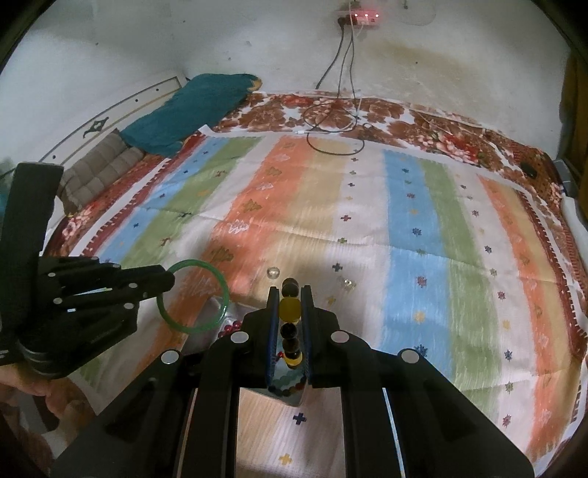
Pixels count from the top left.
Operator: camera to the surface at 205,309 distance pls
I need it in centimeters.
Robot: The depth is 24.7 centimeters.
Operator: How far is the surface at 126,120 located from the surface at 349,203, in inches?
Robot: My estimate is 40.2 inches.
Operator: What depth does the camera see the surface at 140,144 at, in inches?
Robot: Roughly 26.4 inches.
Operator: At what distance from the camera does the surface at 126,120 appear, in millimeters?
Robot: It's roughly 705 millimeters from the lens.
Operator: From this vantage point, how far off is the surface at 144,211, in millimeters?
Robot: I'd say 473 millimeters.
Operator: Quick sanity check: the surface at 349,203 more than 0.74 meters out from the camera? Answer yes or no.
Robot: No
